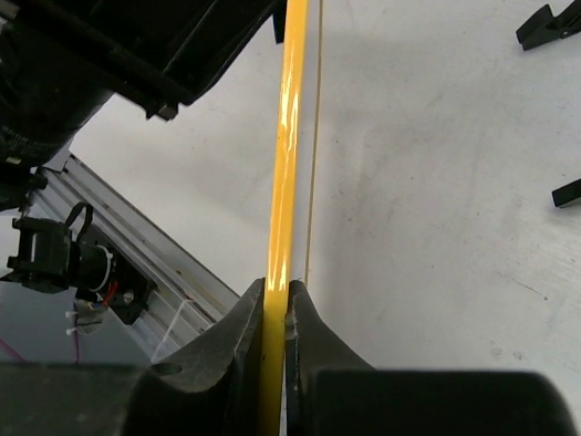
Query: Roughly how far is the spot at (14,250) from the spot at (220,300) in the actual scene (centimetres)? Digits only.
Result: 24.1
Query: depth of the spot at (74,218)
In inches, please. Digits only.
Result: 25.6
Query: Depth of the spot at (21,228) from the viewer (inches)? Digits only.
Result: 19.8
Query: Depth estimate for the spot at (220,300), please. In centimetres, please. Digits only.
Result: 50.5
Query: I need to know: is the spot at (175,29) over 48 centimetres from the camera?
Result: no
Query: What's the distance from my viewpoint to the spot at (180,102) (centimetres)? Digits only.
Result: 24.1
